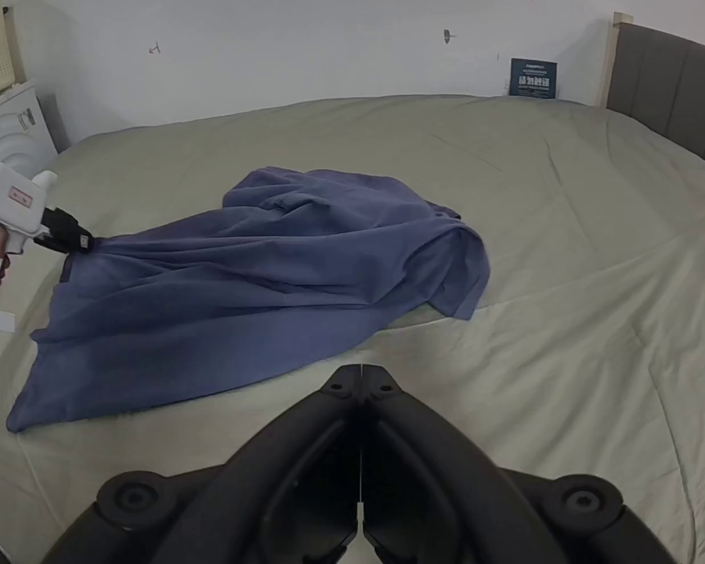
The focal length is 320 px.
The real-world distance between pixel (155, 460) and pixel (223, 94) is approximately 106 cm.
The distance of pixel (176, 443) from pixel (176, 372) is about 7 cm.
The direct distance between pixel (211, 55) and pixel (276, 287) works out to 95 cm.
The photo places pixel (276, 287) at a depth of 30 cm.
